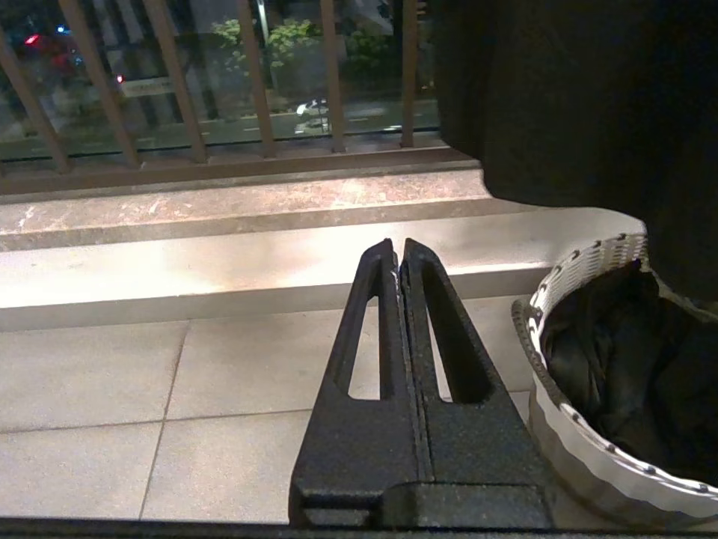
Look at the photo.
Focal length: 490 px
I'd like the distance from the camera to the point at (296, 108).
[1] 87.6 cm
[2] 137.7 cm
[1] 87.6 cm

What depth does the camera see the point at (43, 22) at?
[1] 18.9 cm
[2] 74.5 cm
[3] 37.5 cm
[2] 74.5 cm

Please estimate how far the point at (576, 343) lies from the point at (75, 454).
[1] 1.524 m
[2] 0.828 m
[2] 0.828 m

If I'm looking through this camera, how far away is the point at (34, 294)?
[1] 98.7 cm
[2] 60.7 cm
[1] 98.7 cm

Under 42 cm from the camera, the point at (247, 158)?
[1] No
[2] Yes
[1] No

